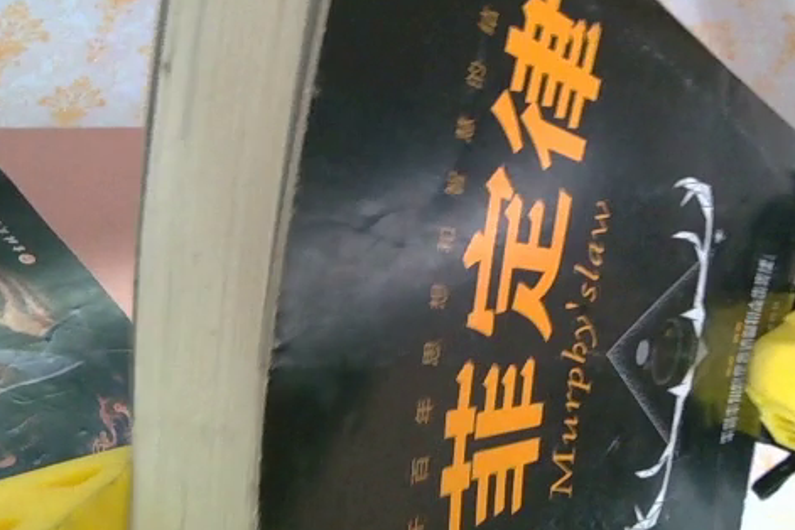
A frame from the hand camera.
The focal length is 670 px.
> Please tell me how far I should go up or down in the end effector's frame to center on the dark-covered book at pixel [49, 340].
2.5 inches down.
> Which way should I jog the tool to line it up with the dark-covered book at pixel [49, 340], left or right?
Left.
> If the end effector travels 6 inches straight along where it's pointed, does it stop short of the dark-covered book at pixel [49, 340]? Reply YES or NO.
NO.
